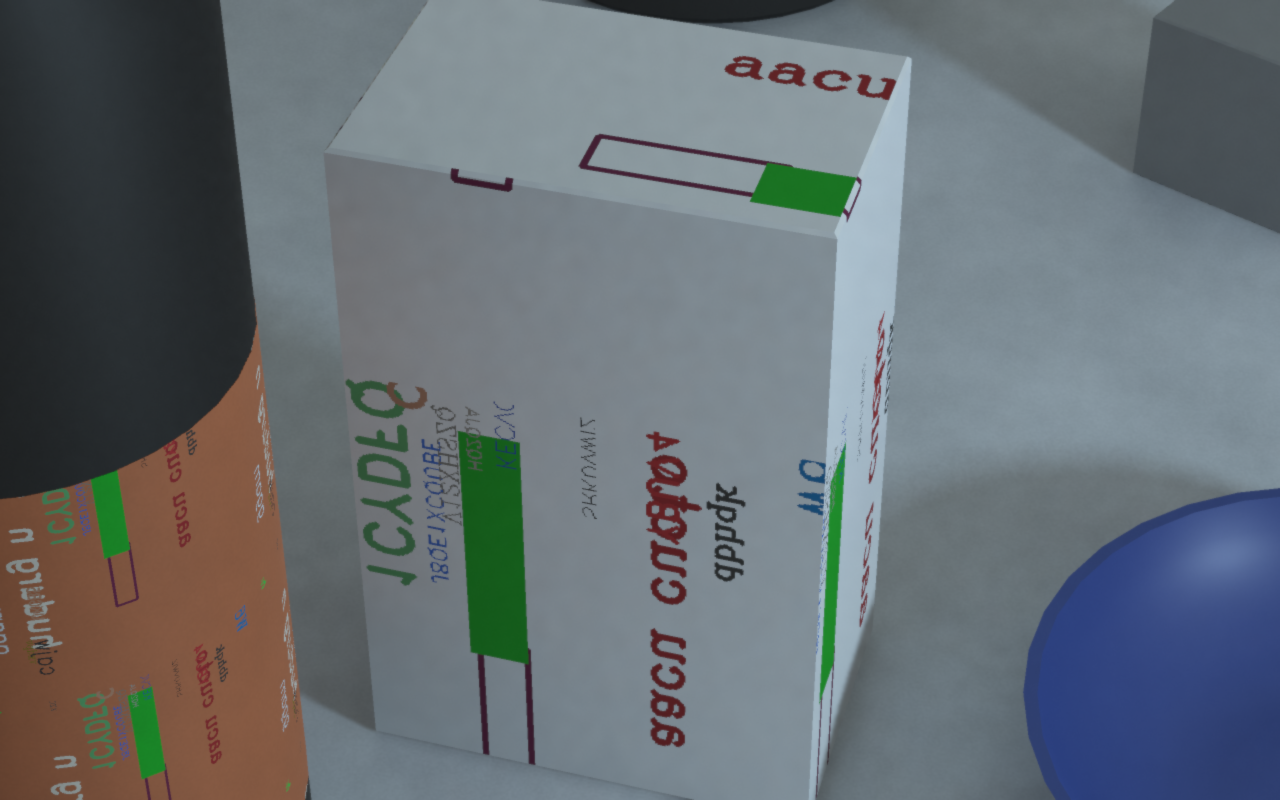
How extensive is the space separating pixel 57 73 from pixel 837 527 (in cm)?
21.5

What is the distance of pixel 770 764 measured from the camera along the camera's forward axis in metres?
0.593

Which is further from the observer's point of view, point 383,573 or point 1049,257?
point 1049,257

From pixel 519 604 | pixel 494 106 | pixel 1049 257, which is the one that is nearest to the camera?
pixel 494 106

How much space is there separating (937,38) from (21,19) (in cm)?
48.5

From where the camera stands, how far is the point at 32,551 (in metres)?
0.459

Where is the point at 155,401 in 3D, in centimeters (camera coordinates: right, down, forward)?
(-7.9, 0.0, 45.5)

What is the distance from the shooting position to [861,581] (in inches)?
24.23

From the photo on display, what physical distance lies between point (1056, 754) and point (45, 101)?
0.274 metres

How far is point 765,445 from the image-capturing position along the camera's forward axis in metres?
0.538

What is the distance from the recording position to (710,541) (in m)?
0.558

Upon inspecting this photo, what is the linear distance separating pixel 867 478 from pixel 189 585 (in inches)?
6.73

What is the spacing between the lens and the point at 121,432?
45.3 centimetres

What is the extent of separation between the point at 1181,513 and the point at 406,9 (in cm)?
33.9

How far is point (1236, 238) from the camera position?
770mm

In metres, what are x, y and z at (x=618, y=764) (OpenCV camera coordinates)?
(-0.005, 0.080, 0.607)

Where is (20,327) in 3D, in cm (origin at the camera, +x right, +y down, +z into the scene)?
(-9.6, -1.1, 43.1)

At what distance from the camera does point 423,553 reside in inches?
22.99

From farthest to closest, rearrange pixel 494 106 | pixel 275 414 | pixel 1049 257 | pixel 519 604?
pixel 1049 257
pixel 275 414
pixel 519 604
pixel 494 106

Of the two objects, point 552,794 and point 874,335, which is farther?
point 552,794

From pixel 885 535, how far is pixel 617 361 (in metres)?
0.159

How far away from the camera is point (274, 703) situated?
52.3 cm
